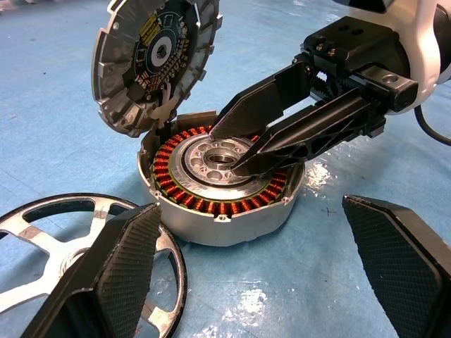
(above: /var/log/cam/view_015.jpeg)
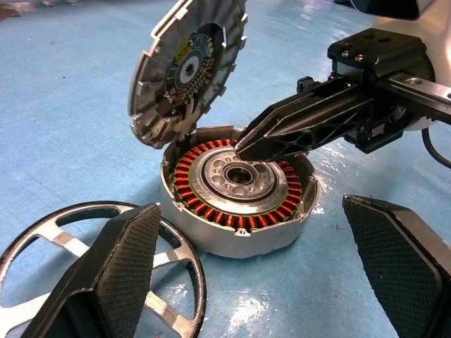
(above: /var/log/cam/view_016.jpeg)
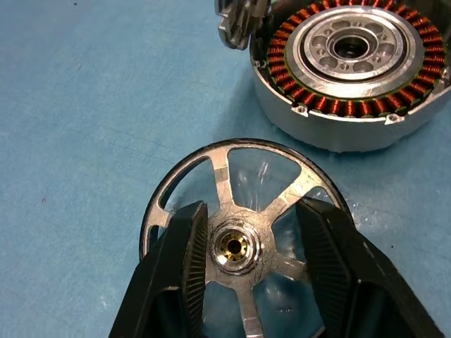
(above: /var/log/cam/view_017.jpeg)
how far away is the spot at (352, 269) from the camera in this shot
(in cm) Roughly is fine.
6 cm

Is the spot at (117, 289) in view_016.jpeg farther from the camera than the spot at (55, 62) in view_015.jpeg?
no

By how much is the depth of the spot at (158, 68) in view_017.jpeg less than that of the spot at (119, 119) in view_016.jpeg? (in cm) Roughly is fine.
6 cm

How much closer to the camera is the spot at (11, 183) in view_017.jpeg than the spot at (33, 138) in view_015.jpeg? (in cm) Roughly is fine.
4 cm

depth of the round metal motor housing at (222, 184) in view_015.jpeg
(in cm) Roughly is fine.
15 cm

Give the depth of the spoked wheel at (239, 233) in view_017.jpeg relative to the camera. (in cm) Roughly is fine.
10 cm

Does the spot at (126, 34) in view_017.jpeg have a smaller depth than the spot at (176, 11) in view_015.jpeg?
no

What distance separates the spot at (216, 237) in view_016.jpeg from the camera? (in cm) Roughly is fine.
14 cm

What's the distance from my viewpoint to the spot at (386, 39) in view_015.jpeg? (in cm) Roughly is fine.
13 cm

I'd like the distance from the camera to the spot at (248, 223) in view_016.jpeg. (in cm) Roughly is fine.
14 cm

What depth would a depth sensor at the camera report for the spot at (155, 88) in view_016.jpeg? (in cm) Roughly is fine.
12 cm

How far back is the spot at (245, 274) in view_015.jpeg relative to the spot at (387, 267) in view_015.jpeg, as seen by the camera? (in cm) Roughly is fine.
7 cm

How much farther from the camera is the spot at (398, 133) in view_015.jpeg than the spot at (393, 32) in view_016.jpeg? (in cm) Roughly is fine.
11 cm

